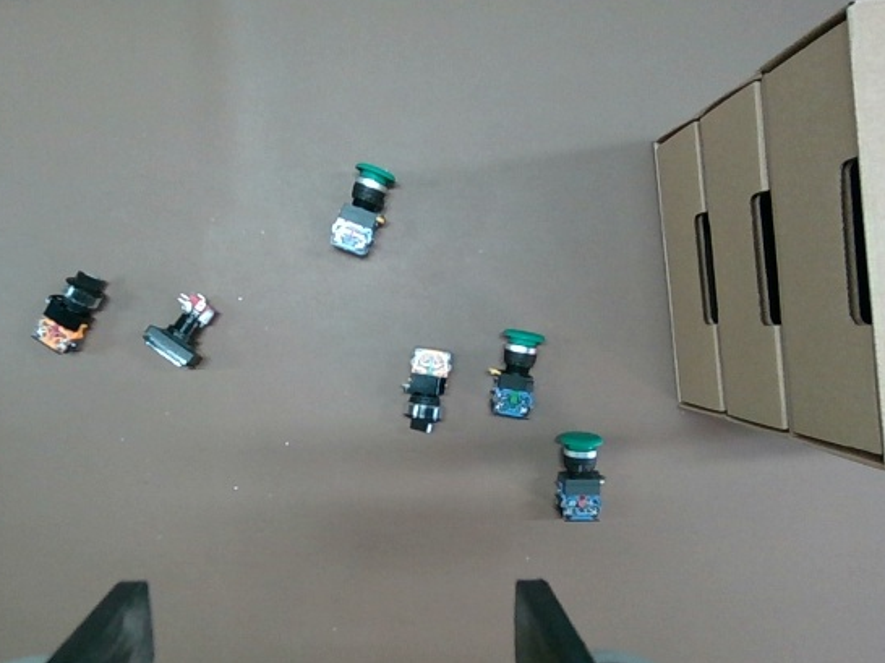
- Determine whether the cardboard boxes at (783, 258) is positioned to the right of the gripper in the frame. Return a boolean.
- true
